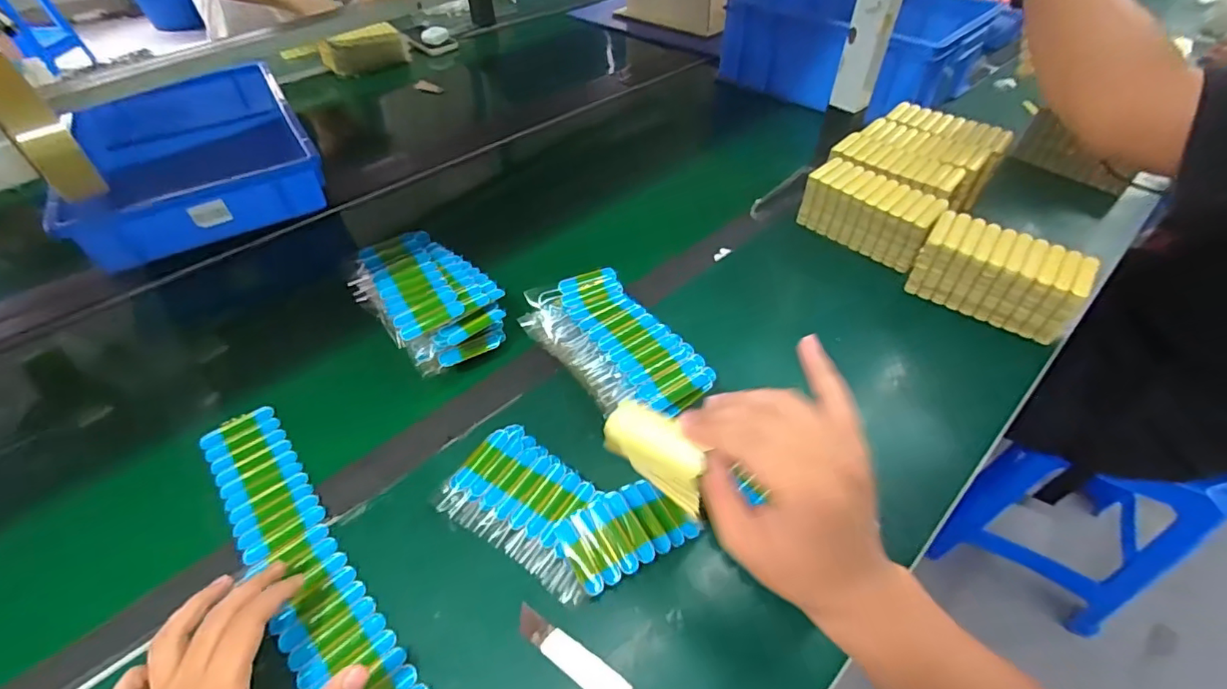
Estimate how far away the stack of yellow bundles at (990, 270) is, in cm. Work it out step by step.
Edges: (919, 249), (1084, 307)
True size: about 19.4 cm
Size in the image = sqrt((1084 - 919)^2 + (307 - 249)^2) = 175 px
Focal length: about 540 px
Distance from the camera = focal length * true size / size in the image = 540 * 19.4 / 175 = 59.9 cm
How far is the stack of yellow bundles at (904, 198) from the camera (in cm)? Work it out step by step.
Edges: (951, 113), (878, 262)
True size: about 22.1 cm
Size in the image = sqrt((951 - 878)^2 + (262 - 113)^2) = 166 px
Distance from the camera = focal length * true size / size in the image = 540 * 22.1 / 166 = 71.9 cm
